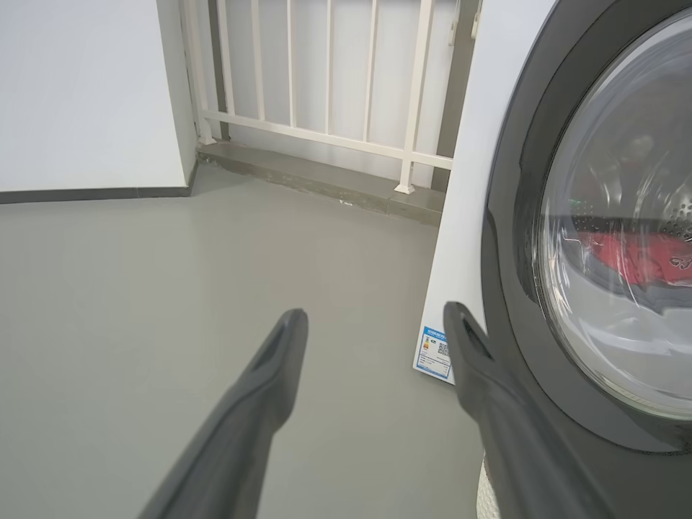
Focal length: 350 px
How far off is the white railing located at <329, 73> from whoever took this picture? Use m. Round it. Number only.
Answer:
1.2
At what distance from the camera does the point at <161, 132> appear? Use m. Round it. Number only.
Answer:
1.3
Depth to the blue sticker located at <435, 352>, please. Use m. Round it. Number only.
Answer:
0.6
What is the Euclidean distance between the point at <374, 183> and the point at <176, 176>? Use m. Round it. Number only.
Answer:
0.7
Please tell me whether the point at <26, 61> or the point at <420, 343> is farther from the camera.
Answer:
point at <26, 61>
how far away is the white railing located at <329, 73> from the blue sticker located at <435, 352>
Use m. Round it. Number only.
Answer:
1.0
